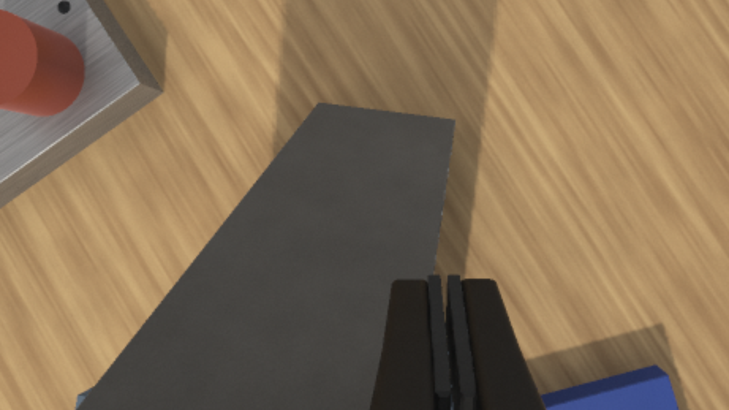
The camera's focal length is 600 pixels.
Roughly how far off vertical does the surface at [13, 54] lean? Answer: 90°
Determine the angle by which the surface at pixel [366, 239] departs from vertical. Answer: 28°
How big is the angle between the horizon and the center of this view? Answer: 82°
